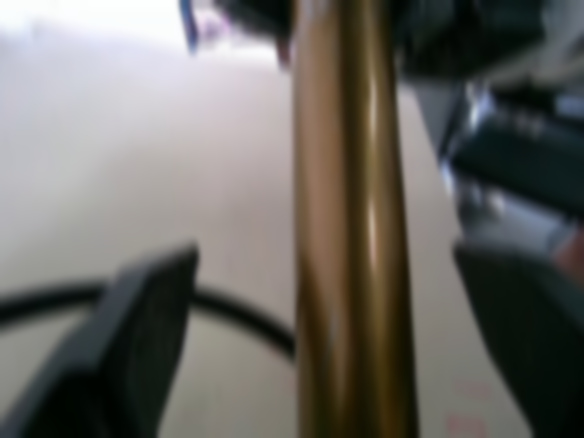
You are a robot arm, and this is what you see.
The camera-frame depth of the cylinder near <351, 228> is 8.2 centimetres.
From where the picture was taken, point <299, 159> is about 9.1 centimetres away.
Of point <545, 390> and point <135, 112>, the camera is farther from point <135, 112>.
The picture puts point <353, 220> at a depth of 8.3 centimetres.
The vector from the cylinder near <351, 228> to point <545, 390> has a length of 4.8 centimetres.
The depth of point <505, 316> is 7.9 centimetres.
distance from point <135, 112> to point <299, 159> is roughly 34.8 centimetres
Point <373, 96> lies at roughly 8.9 centimetres from the camera.
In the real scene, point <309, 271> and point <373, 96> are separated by 4.6 centimetres, point to point.
